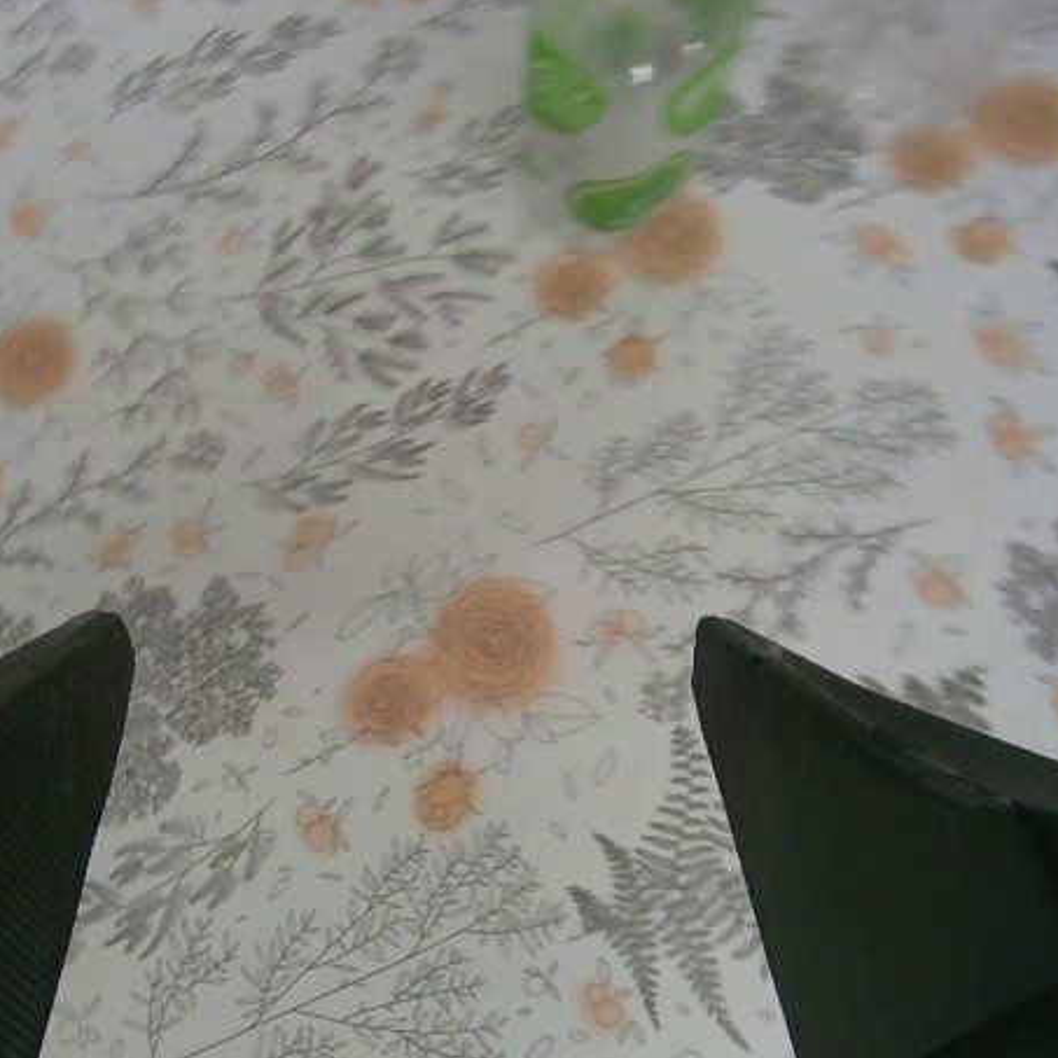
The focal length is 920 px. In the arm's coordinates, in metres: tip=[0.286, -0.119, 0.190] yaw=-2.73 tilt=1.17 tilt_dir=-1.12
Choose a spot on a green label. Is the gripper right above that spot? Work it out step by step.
Green label: at (620, 202)
Where the gripper would land: (464, 721)
Gap right in the image ≈ 0.064 m
Gap up in the image ≈ 0.187 m
Image right, in the arm's axes = (cos(yaw), sin(yaw)) = (cos(-2.73), sin(-2.73)) = (-0.916, -0.400)
Image up, in the arm's axes = (-sin(yaw), cos(yaw)) = (0.400, -0.916)
Move = gap right × image right + gap up × image up = 0.064 × (-0.916, -0.400) + 0.187 × (0.400, -0.916) = (0.016, -0.197) m
Goal = tip + move = (0.286, -0.119) + (0.016, -0.197) = (0.302, -0.316) m
Distance to move = √(0.016² + (-0.197)²) = 0.198 m
Lined up (within 0.02 m)? 0.198 ≥ 0.02, so no
